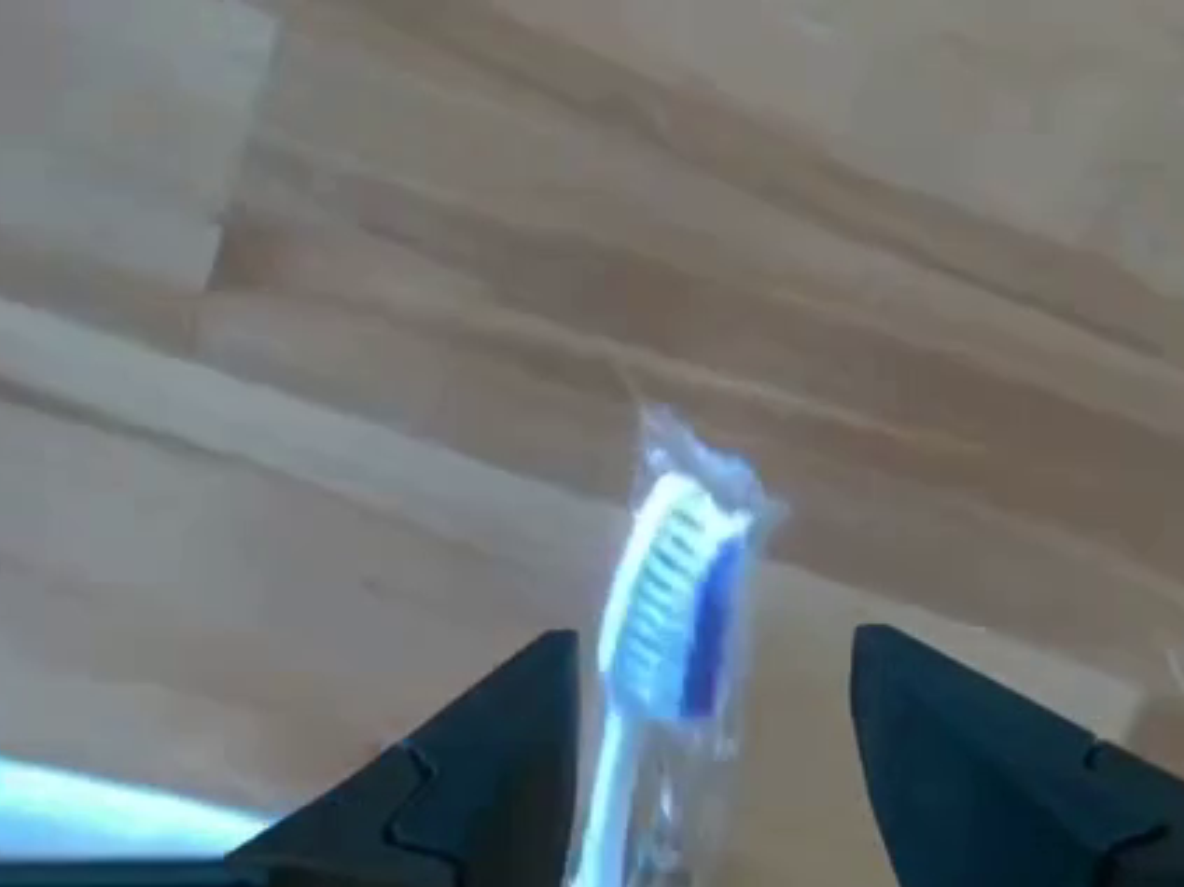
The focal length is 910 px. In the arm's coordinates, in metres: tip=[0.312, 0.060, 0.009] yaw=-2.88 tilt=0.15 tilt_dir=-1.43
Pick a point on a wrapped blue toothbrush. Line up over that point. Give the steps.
Wrapped blue toothbrush: pixel (670, 600)
Where the gripper would land: (719, 610)
Error right in the picture ≈ -0.007 m
Error up in the picture ≈ 0.002 m
Picture right, in the arm's axes = (cos(yaw), sin(yaw)) = (cos(-2.88), sin(-2.88)) = (-0.966, -0.259)
Picture up, in the arm's axes = (-sin(yaw), cos(yaw)) = (0.259, -0.966)
Move = error right * picture right + error up * picture up = -0.007 * (-0.966, -0.259) + 0.002 * (0.259, -0.966) = (0.007, 0.000) m
Goal = tip + move = (0.312, 0.060) + (0.007, 0.000) = (0.319, 0.060) m
Distance to move = sqrt(0.007^2 + 0.000^2) = 0.007 m
Already lined up (within 0.02 m)? 0.007 < 0.02, so yes
